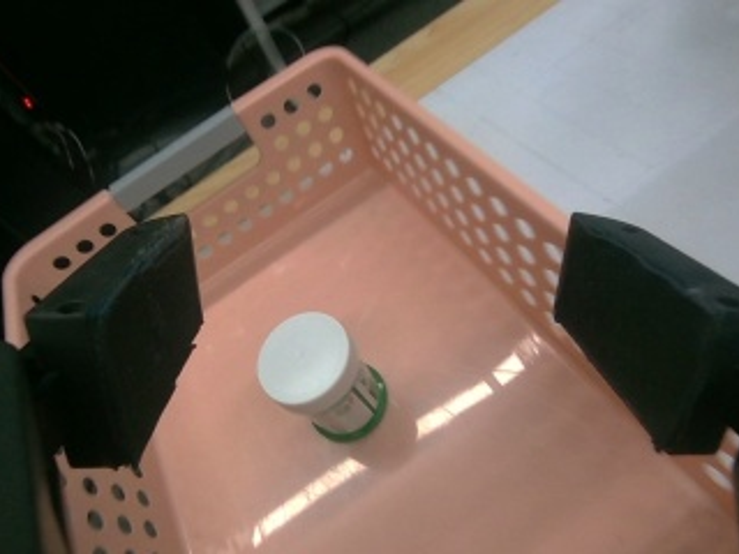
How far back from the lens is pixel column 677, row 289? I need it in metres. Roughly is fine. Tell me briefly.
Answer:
Looks like 0.07 metres.
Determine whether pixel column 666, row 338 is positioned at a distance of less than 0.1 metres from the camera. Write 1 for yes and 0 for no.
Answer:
1
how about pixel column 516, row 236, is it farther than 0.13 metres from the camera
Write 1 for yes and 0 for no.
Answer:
1
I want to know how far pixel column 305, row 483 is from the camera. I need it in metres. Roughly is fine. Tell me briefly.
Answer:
Somewhere near 0.22 metres.
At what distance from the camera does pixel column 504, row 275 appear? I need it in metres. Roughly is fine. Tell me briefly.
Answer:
That's 0.23 metres.
